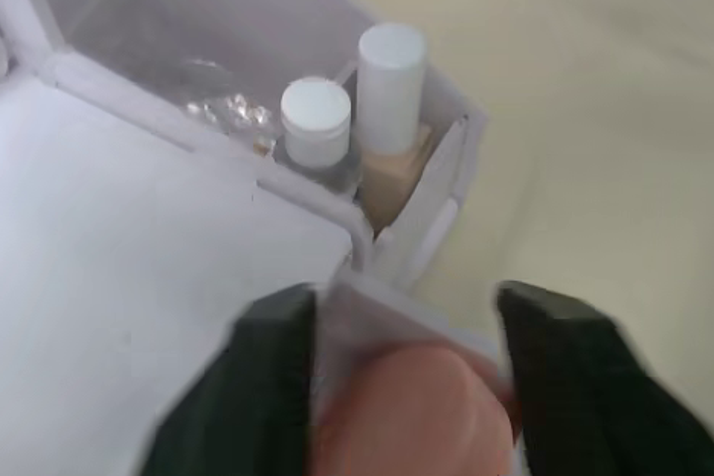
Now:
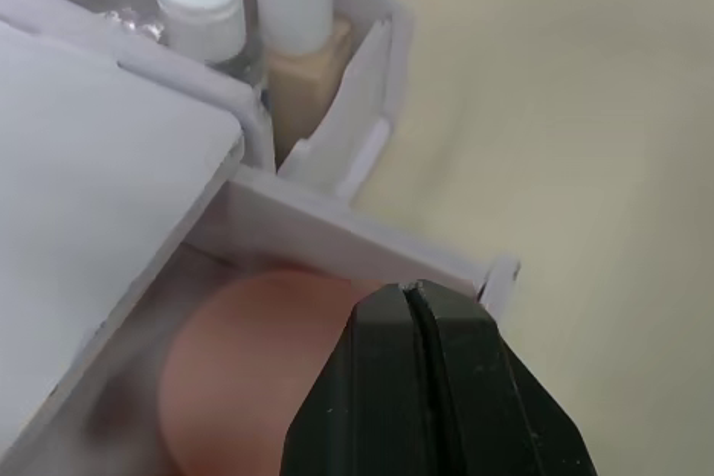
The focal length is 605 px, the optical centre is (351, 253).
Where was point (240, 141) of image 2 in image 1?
[350, 252]
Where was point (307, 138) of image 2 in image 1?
[390, 224]
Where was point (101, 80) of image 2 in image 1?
[243, 195]
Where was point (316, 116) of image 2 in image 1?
[399, 204]
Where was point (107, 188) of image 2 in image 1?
[251, 286]
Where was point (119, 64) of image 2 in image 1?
[258, 183]
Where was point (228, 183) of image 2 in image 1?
[339, 284]
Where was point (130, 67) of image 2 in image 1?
[267, 187]
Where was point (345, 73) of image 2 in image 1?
[425, 168]
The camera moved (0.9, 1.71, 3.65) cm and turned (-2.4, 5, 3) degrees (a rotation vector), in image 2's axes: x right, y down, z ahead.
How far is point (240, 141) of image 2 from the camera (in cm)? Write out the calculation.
In image 1: (350, 252)
Lens distortion: small
Corrected for the turn = (350, 252) rotated by (2.4, -5, -3) degrees = (296, 228)
Parallax in y = 228 - 141 = 87 px
Pixels from centre = 228 - 253 = -25 px
Depth = (focal length * move down - pixels from centre * move ahead) / parallax = (605 * 1.71 - (-25) * 3.65) / 87 = (1034.55 - (-91.25)) / 87 = 1125.8 / 87 = 12.9 cm
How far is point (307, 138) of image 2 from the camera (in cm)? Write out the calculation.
In image 1: (390, 224)
Lens distortion: small
Corrected for the turn = (390, 224) rotated by (2.4, -5, -3) degrees = (335, 198)
Parallax in y = 198 - 138 = 60 px
Pixels from centre = 198 - 253 = -55 px
Depth = (focal length * move down - pixels from centre * move ahead) / parallax = (605 * 1.71 - (-55) * 3.65) / 60 = (1034.55 - (-200.75)) / 60 = 1235.3 / 60 = 20.6 cm
